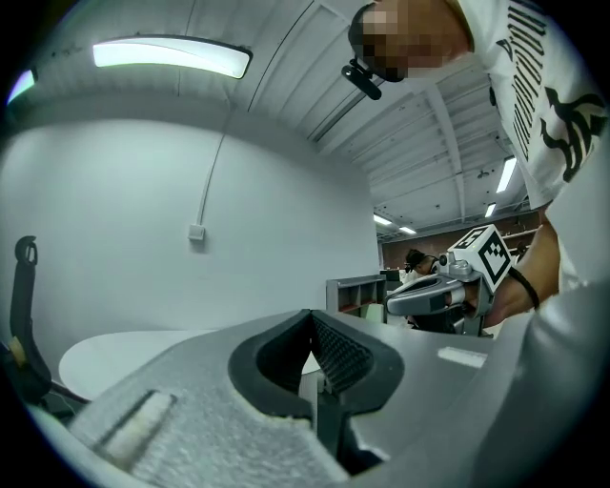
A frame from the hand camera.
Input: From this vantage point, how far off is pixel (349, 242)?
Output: 1.51 m
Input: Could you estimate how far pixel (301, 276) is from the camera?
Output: 1.12 m
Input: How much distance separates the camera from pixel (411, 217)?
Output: 3.99 m
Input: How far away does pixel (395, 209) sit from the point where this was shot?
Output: 3.46 m
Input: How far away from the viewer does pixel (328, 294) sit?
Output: 1.21 m
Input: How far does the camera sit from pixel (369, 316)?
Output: 1.35 m
